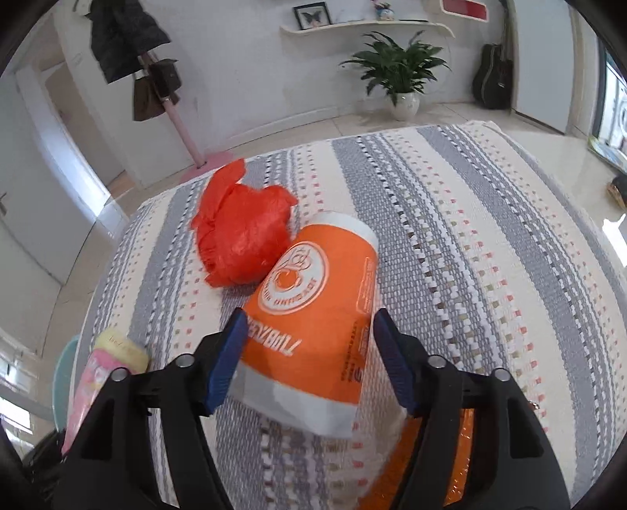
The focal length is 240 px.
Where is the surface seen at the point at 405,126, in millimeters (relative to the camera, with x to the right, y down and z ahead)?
(504, -692, 1104)

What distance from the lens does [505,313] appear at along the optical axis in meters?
0.12

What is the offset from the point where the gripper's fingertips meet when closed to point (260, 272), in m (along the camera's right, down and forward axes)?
(-0.037, -0.025, 0.036)

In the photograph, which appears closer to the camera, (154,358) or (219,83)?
(154,358)

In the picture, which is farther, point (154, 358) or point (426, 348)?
point (154, 358)

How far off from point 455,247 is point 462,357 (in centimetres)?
8.7

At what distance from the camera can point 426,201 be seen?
20.2cm

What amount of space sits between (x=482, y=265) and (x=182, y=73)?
5.354ft

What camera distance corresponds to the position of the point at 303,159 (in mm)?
289

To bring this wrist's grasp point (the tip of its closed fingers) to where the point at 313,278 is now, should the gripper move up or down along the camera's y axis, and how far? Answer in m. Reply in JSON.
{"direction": "up", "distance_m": 0.024}

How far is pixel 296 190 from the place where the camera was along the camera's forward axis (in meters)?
0.25

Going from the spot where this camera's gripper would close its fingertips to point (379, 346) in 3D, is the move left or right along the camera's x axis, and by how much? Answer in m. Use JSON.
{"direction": "right", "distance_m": 0.030}

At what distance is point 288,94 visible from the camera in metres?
1.22

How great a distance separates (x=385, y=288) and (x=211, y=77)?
1.52 metres

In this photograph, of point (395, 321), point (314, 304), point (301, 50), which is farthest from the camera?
point (301, 50)

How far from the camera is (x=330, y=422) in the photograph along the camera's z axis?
0.300ft

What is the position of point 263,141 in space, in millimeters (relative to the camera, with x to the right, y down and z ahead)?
(-296, -691, 1342)

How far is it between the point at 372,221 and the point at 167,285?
0.696ft

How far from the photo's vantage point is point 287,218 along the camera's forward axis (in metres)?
0.17

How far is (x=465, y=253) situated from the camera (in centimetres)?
16.2

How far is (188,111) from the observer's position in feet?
3.86

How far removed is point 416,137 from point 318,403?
0.32 m

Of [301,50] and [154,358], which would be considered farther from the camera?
[301,50]

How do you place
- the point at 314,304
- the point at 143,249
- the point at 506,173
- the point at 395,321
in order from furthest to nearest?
the point at 143,249 → the point at 506,173 → the point at 395,321 → the point at 314,304

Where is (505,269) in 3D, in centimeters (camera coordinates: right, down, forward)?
(15.0, 1.2, 14.4)

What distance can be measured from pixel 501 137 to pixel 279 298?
1.253 ft

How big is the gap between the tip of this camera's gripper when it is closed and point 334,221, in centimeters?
5.9
